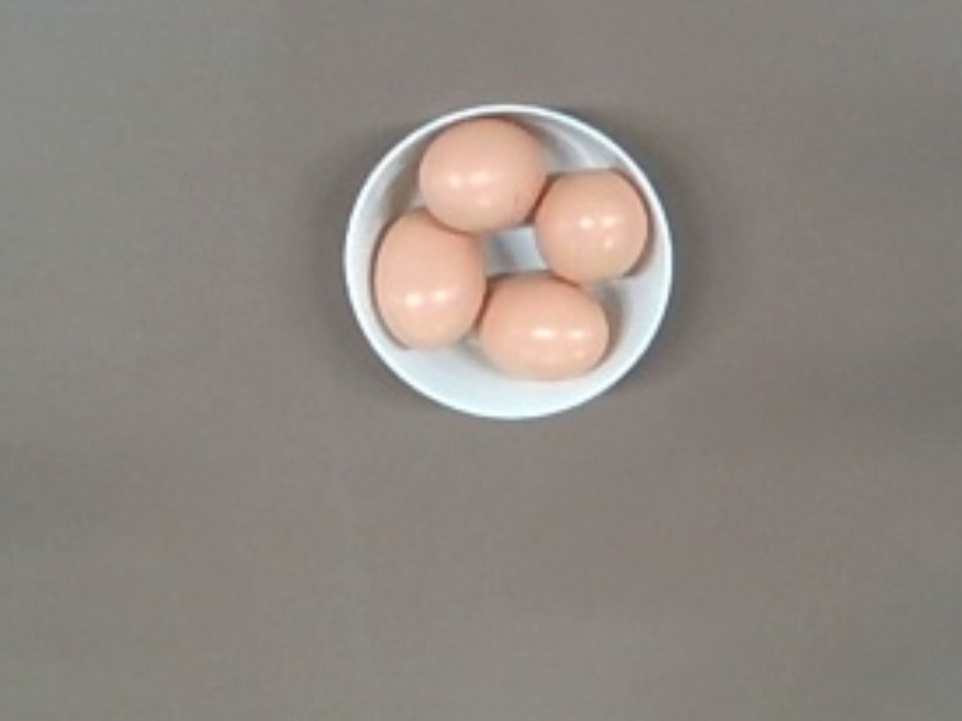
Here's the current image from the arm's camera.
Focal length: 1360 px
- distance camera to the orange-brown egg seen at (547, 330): 0.50 m
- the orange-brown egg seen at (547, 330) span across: 0.05 m
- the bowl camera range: 0.52 m
